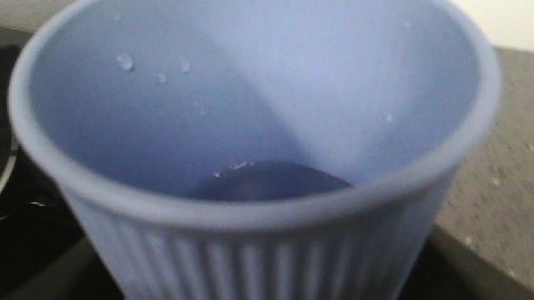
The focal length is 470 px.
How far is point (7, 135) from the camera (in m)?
0.265
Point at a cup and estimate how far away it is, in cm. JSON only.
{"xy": [186, 72], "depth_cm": 13.6}
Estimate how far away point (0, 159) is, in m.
0.255
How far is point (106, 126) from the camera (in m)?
0.114
